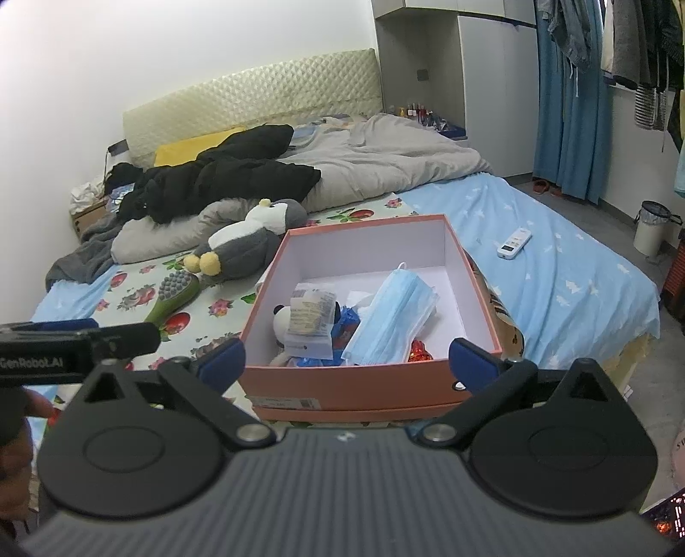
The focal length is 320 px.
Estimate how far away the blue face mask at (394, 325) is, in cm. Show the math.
Real span ~ 7.9 cm
Opposite edges: (368, 310), (414, 336)
Span in the image = sqrt((414 - 368)**2 + (336 - 310)**2) = 53 px
Depth = focal length * real span / span in the image = 320 * 7.9 / 53 = 47.7 cm
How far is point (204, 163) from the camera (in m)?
1.021
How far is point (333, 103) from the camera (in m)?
1.958
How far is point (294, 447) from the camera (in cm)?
5.6
